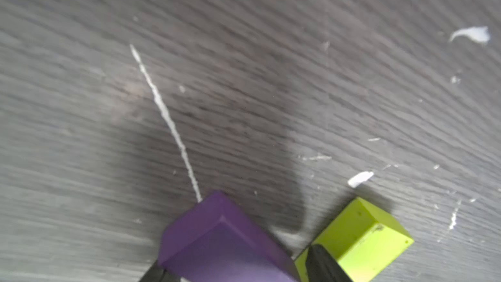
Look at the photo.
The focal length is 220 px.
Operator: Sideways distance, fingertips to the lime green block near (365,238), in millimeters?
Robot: Roughly 50 mm right.
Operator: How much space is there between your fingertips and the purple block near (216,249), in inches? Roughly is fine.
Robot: I estimate 1 in.
